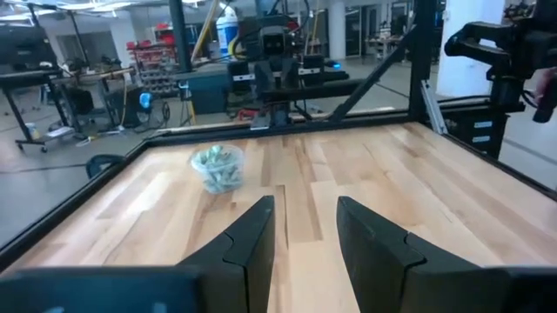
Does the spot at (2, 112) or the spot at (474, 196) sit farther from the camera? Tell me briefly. The spot at (2, 112), I'd say.
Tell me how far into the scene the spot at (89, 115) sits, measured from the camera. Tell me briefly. Looks like 3857mm.
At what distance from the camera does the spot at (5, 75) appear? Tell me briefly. The depth is 3349mm.
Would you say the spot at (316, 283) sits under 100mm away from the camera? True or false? false
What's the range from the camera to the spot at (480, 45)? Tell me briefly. About 804mm from the camera.
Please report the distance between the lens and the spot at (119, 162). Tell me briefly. Depth: 679mm.
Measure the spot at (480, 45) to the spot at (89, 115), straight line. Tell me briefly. About 4451mm, straight-line.
